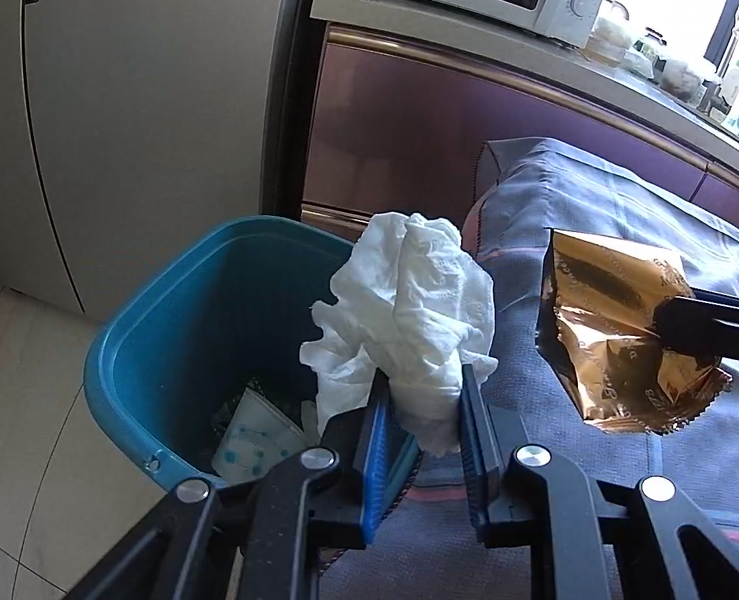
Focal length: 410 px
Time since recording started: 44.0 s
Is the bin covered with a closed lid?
No, the bin is open at the top.
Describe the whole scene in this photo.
A black gripper holds a crumpled white tissue next to an open blue bin with some rubbish inside. To the right, another dark tool holds a shiny gold wrapper above a bluish cloth. Behind them are purplish cabinet fronts and a countertop with various items near a window.
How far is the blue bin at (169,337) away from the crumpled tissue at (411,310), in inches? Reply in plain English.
roughly 8.7 inches
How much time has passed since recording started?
44.0 seconds
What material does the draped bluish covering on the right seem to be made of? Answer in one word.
Fabric
